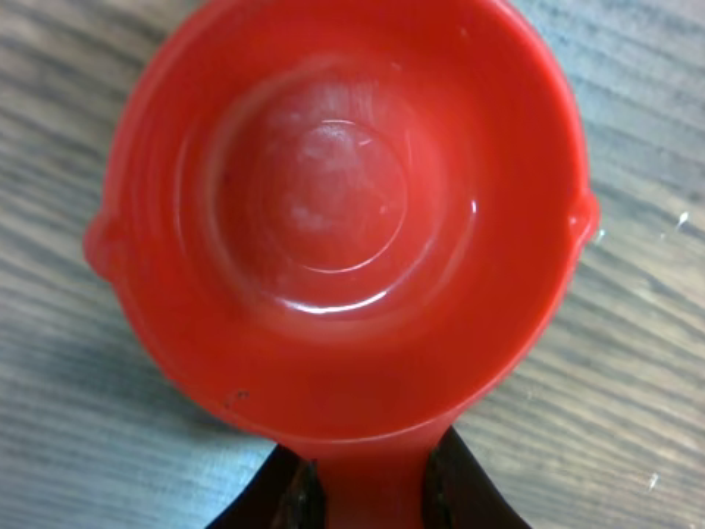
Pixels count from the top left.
Question: camera to point (x=293, y=112) distance pls
Answer: About 8.6 centimetres

Question: Which sits further from the lens, point (x=483, y=84) or point (x=105, y=479)?
Answer: Point (x=105, y=479)

Question: Estimate the distance between the camera and point (x=632, y=265).
Answer: About 10.2 centimetres

Question: Depth reading at point (x=18, y=282)?
Answer: About 9.3 centimetres

